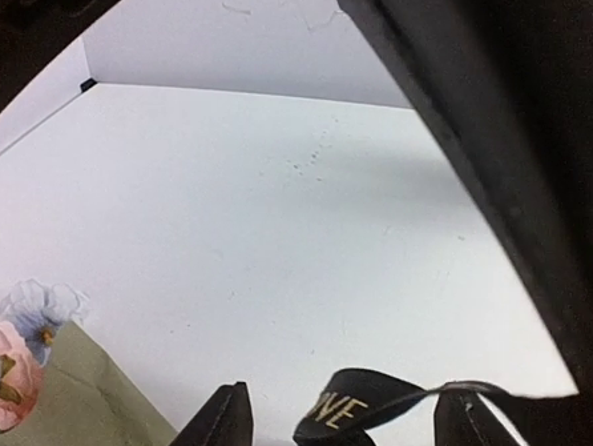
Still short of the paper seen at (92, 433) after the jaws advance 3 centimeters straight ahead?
Yep.
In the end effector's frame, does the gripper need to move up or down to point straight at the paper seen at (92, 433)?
Down.
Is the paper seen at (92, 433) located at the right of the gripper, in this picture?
Nope.
